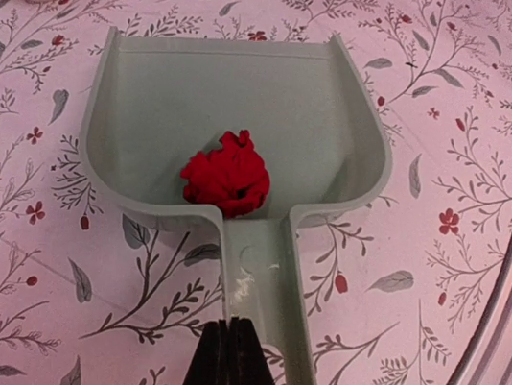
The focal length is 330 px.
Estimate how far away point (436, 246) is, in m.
0.170
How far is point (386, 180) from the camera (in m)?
0.125
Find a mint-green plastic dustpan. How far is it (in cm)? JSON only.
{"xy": [167, 95], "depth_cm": 16.8}
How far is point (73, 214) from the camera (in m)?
0.177
